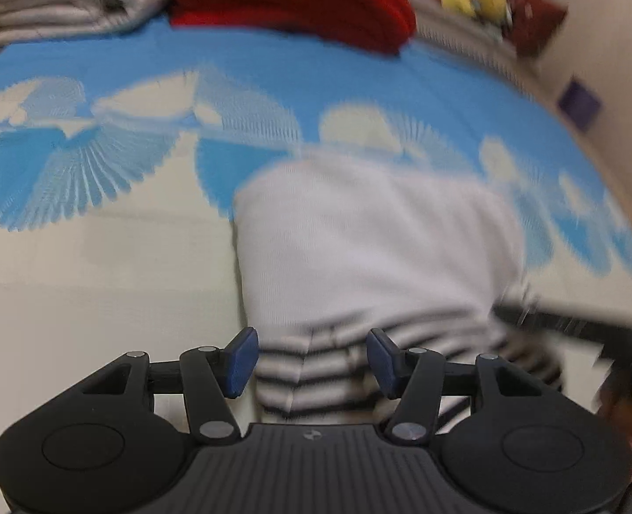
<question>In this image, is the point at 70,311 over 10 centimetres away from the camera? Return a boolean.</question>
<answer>True</answer>
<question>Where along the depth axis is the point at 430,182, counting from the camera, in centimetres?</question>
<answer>About 25.0 centimetres.</answer>
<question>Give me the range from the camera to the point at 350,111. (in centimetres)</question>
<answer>About 47.6 centimetres.</answer>
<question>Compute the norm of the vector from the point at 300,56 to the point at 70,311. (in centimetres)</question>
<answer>About 58.0 centimetres.</answer>
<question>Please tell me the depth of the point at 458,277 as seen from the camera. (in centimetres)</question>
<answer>About 22.7 centimetres.</answer>
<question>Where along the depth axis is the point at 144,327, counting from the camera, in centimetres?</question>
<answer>About 21.8 centimetres.</answer>
